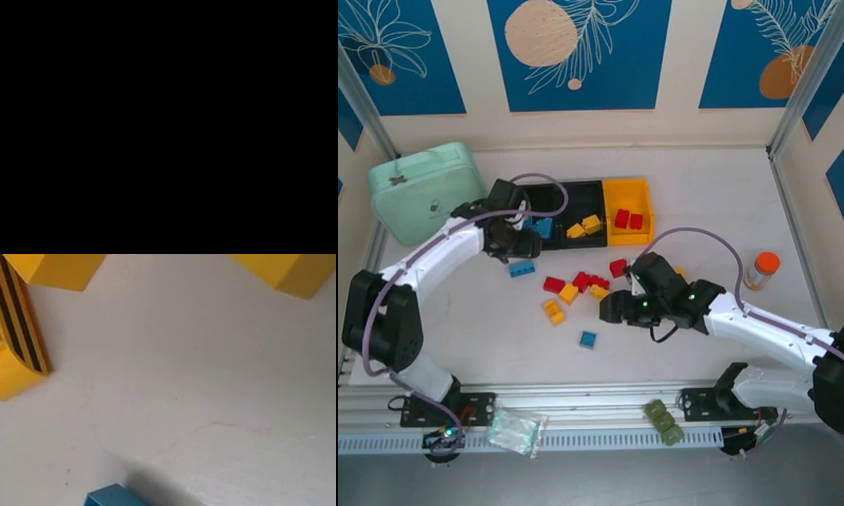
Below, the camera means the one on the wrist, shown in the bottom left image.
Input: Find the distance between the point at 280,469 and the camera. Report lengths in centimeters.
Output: 16.5 cm
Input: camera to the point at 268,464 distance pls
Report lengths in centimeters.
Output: 16.7 cm
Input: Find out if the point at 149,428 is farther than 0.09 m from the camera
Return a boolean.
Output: true
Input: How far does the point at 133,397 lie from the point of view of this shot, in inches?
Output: 7.6 in
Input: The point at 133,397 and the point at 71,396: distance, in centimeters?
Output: 3.3 cm
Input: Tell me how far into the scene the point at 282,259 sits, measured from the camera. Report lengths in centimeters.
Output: 13.2 cm
